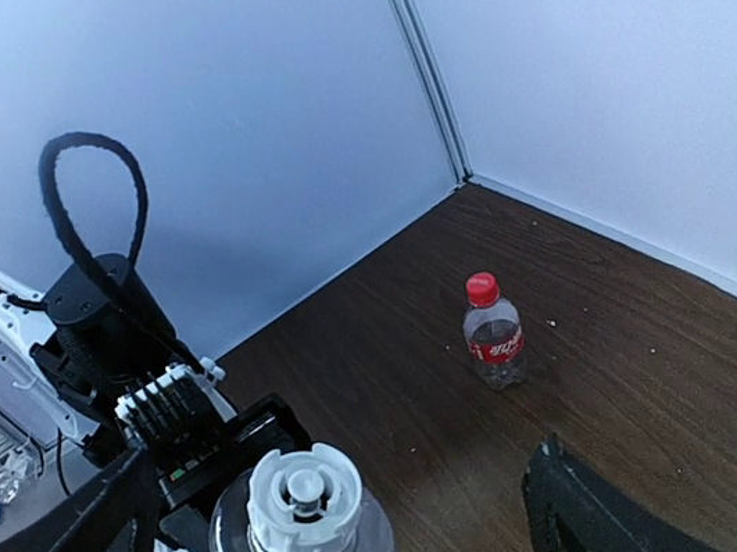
between the white cap seen at x=306, y=494 and the red cap seen at x=482, y=285, the one farther from the fingertips is the red cap.
On the horizontal axis of the image, the gripper is positioned relative to the bottle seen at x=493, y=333 on the left.
the bottle is the destination; in depth from the camera, the white cap seen at x=306, y=494 goes farther
